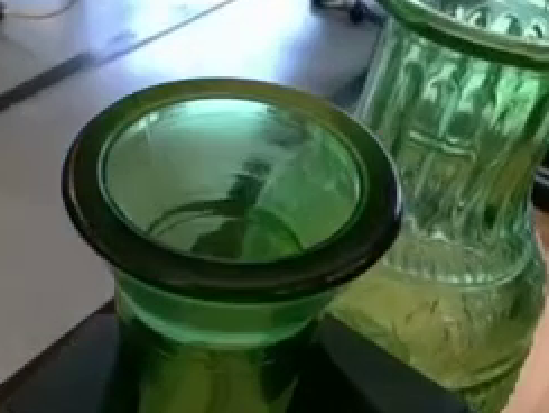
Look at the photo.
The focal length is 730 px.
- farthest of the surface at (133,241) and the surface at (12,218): The surface at (12,218).
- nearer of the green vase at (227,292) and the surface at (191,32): The green vase at (227,292).
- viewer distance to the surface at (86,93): 205.5 cm.
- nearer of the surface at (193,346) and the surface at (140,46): The surface at (193,346).
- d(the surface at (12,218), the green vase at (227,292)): 165.3 cm.
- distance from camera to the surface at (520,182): 15.5 cm.
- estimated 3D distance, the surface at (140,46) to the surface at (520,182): 227.2 cm.
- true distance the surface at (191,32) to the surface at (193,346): 243.9 cm.
